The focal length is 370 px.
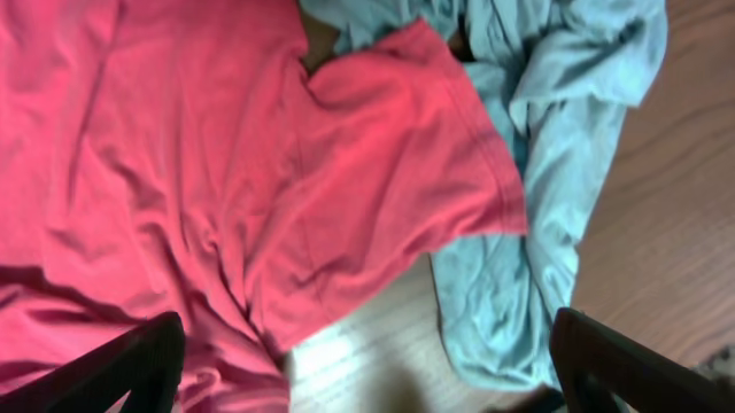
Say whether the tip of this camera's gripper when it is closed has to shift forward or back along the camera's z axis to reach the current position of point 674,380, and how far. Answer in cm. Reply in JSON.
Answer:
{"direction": "back", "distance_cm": 3.5}

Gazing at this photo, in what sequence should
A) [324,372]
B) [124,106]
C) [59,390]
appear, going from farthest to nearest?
[324,372] > [124,106] > [59,390]

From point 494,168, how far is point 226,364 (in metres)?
0.272

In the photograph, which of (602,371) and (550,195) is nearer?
(602,371)

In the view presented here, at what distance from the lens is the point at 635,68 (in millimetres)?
274

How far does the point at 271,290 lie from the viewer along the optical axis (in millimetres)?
302

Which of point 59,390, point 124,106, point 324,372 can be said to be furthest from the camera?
point 324,372

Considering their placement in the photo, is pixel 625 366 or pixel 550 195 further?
pixel 550 195

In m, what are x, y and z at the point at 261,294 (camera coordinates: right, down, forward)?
(-0.083, 0.073, 0.302)

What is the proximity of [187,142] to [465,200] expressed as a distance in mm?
222

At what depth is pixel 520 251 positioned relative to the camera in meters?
0.311

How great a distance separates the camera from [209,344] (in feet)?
0.996

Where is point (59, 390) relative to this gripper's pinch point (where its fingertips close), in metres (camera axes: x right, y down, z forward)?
(-0.049, -0.005, -0.035)

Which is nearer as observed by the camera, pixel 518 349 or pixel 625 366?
pixel 625 366

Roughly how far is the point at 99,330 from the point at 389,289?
0.765 feet

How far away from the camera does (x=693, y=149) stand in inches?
12.69

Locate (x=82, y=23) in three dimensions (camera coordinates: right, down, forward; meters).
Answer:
(-0.201, -0.129, 0.263)

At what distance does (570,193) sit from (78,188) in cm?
37.5

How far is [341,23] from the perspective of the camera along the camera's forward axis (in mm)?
280

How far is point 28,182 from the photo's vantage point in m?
0.273

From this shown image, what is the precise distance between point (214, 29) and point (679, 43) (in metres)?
0.375

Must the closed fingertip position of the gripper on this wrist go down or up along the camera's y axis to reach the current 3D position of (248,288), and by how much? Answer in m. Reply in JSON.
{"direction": "down", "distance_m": 0.033}

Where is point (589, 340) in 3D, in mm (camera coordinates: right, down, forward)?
(49, 29, 80)

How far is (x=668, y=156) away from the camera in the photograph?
32.1cm

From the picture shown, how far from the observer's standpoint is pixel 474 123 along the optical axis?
0.967 ft

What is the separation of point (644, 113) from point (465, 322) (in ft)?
0.771

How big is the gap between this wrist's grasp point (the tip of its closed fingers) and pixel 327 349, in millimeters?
237
